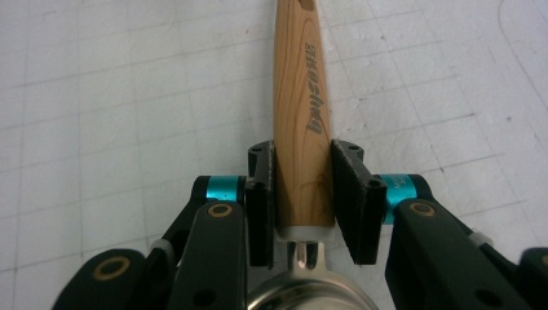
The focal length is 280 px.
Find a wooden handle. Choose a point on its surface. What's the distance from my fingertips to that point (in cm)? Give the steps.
Where the fingertips would meet: at (296, 170), depth: about 11.2 cm
Wooden handle: at (301, 111), depth: about 8.9 cm
Forward = object depth - fingertip depth = 8.9 - 11.2 = -2.3 cm
Right of the fingertips: about 0.0 cm
Down from the fingertips: about -2.0 cm
Straight-line distance = sqrt(forward^2 + right^2 + down^2) = sqrt((-2.3)^2 + 0.0^2 + (-2.0)^2) = 3.0 cm
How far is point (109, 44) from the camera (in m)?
0.133
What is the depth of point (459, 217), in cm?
10.8
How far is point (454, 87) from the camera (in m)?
0.126
